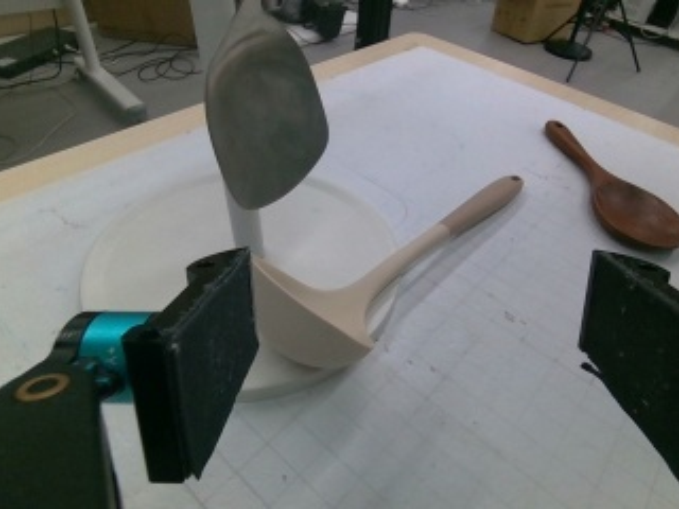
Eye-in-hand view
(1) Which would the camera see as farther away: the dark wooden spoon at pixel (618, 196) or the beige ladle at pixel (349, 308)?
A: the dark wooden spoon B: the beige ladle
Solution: A
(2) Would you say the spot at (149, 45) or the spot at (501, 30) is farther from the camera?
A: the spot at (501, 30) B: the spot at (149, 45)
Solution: A
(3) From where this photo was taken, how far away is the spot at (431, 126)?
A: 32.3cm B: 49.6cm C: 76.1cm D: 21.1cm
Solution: B
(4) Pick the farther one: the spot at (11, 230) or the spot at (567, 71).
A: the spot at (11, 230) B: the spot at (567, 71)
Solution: B
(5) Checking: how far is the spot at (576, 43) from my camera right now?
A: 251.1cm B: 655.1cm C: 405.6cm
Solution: A
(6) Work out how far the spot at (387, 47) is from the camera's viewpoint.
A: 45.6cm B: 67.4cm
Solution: B
